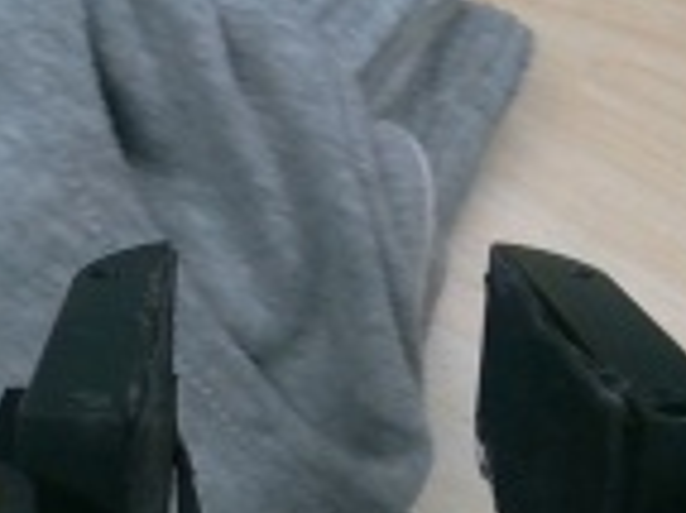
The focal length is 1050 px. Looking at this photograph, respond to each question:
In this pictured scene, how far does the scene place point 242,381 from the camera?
15.1 centimetres

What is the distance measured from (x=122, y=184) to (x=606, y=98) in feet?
0.313

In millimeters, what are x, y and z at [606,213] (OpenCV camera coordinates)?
(46, -8, 192)

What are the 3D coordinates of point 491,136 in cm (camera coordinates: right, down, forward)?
(2.6, -2.2, 19.4)

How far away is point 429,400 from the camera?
6.69 inches

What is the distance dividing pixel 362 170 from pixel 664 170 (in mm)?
68

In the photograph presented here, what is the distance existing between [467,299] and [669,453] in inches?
4.15

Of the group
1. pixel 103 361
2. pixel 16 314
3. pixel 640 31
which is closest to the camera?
pixel 103 361

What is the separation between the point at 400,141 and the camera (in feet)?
0.552

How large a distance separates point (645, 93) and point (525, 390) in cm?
12.8

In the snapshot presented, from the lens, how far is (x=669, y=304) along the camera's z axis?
0.185m

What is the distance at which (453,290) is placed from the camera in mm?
181

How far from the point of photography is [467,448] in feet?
0.549

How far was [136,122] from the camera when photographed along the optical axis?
168 mm

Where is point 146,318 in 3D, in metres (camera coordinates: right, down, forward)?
(-0.016, 0.005, 0.082)

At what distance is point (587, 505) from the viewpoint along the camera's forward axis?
0.081 m

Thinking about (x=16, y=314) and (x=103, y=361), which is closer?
(x=103, y=361)

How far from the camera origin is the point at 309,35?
0.167 metres

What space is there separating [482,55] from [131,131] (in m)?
0.066

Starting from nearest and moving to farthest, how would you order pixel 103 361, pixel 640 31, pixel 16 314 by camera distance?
pixel 103 361 → pixel 16 314 → pixel 640 31

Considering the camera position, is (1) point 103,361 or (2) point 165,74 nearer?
(1) point 103,361

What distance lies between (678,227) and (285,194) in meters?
0.075

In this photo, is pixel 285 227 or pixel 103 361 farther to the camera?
pixel 285 227
